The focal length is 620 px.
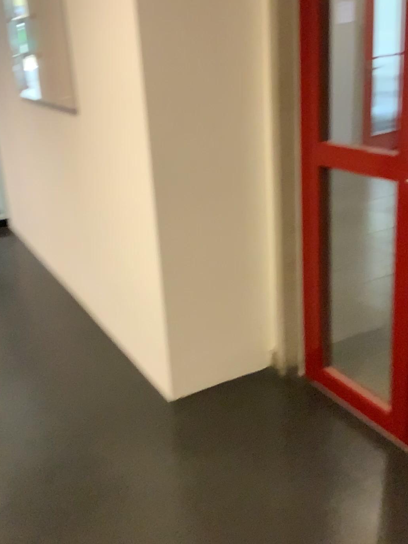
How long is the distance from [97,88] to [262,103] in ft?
2.25

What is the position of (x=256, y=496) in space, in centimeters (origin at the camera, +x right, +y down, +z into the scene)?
(18, 78, 224)

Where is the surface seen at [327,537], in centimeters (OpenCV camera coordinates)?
(39, 84, 203)

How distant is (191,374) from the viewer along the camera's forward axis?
9.27 ft

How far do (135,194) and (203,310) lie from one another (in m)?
0.60

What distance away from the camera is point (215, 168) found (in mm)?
2560

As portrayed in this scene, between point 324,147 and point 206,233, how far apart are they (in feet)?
2.04

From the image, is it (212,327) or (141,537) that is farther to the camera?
(212,327)

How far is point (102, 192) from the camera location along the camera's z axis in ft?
9.02

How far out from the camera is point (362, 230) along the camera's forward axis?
119 inches

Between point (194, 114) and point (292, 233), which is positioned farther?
point (292, 233)

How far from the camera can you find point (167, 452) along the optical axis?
2.49 m

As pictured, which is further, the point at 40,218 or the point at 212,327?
the point at 40,218

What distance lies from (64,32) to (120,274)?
1120mm

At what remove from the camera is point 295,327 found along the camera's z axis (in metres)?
2.77

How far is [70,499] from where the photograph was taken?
2.27 meters

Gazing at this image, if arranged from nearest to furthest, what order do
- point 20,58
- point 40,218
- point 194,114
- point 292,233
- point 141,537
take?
point 141,537 < point 194,114 < point 292,233 < point 20,58 < point 40,218

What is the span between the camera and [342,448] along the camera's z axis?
2433mm

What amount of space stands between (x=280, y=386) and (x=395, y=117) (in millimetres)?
1393

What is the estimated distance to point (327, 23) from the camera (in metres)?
2.64

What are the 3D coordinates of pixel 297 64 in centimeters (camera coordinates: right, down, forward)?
(36, -78, 231)

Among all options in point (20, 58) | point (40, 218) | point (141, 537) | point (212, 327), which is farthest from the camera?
point (40, 218)

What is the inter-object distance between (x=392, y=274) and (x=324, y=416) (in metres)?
0.80
